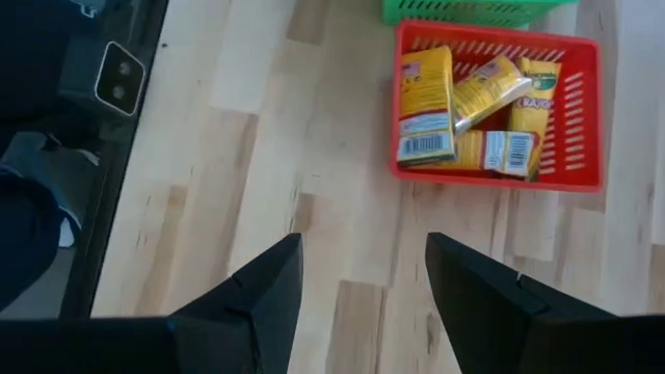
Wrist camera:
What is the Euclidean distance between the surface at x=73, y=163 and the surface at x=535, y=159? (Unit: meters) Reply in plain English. My estimate is 0.364 meters.
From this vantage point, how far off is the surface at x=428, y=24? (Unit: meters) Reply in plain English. 0.237 meters or so.
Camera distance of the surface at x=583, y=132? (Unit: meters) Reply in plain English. Looks like 0.247 meters.
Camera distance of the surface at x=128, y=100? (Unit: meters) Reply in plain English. Maybe 0.248 meters.
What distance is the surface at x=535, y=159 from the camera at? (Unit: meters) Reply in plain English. It's 0.265 meters away.
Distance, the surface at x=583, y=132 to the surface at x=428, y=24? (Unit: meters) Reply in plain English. Roughly 0.140 meters in a straight line.
